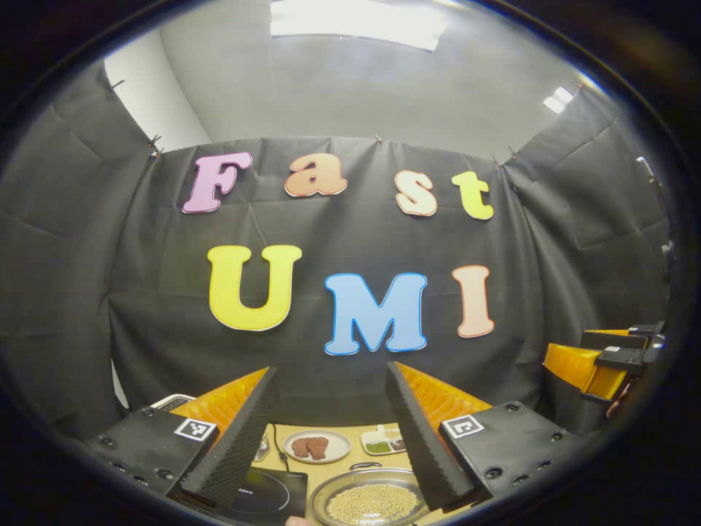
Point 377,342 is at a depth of 77.5 cm.
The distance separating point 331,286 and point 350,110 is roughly 233.1 cm.
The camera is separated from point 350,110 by 203.2 cm.
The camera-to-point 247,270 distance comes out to 78.6 cm.
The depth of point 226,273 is 75.9 cm.
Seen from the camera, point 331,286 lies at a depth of 80.6 cm.
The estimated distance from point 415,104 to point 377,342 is 255.1 cm.
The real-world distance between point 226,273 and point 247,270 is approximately 8.2 cm.
